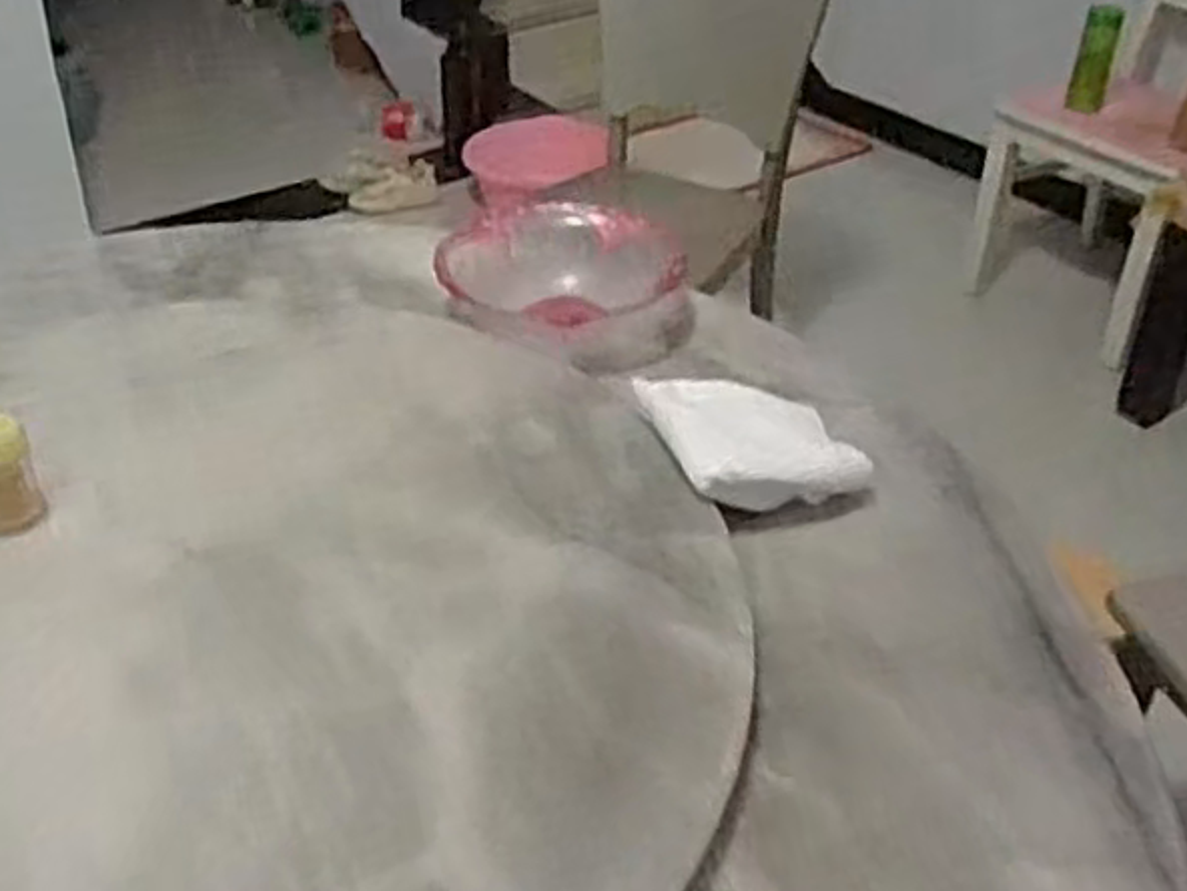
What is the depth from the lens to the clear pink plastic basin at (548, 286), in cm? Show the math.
Edge pixels: (440, 240), (688, 335)
True size parallel to the image plane: about 25.2 cm
Apparent size = sqrt((688 - 440)^2 + (335 - 240)^2) = 266 px
Focal length: about 1240 px
Distance from the camera = focal length * true size / apparent size = 1240 * 25.2 / 266 = 117.5 cm
